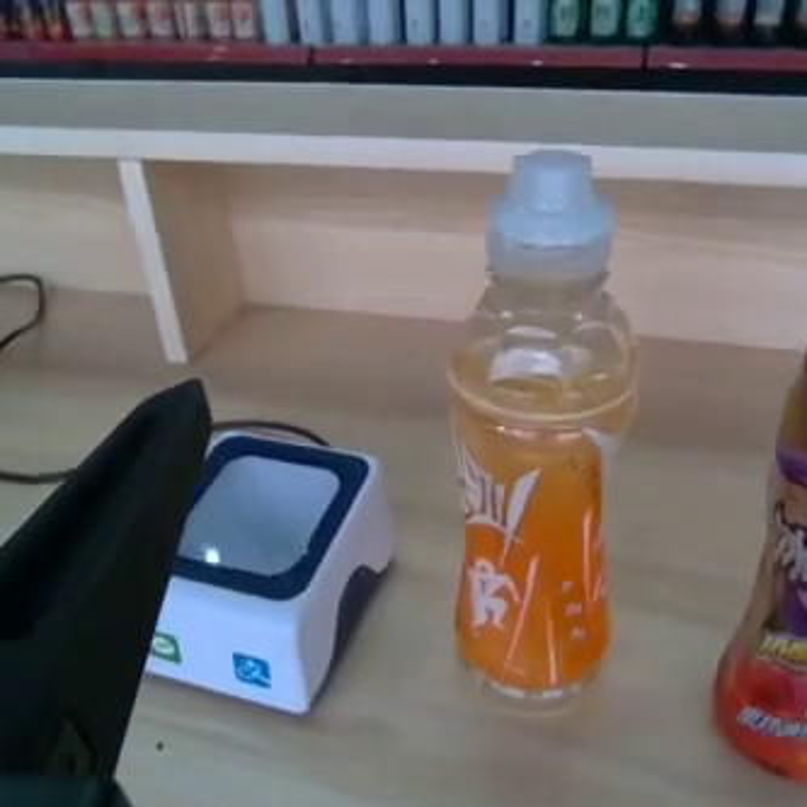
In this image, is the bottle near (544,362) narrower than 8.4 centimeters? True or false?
True
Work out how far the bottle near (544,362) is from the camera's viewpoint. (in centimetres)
25 centimeters
